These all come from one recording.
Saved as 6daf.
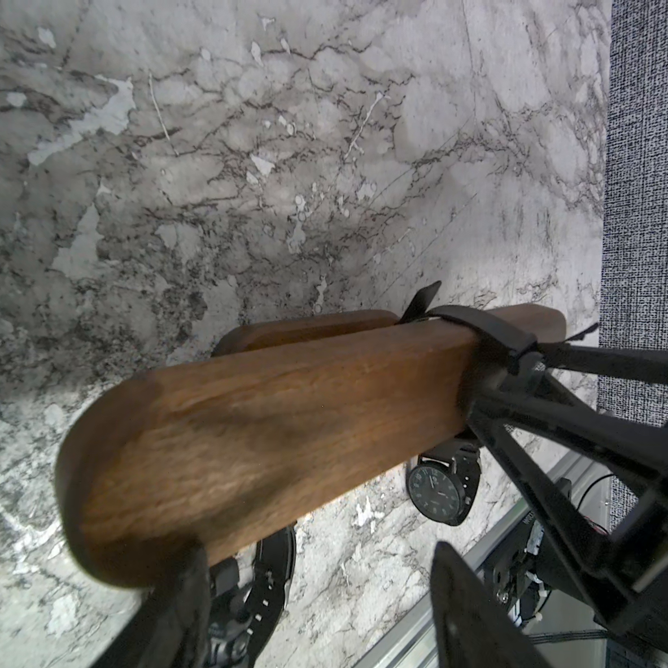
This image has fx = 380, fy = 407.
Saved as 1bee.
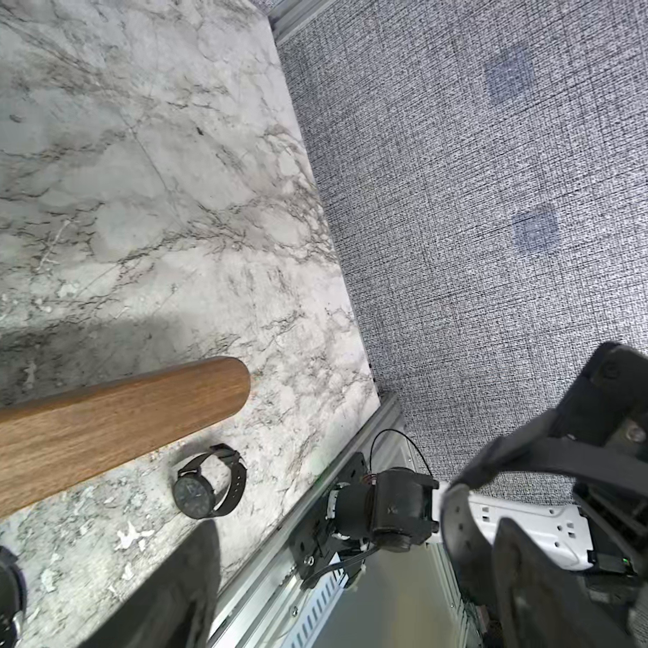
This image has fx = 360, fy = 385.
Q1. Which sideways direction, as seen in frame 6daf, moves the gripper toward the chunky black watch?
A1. right

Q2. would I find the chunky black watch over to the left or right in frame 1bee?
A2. left

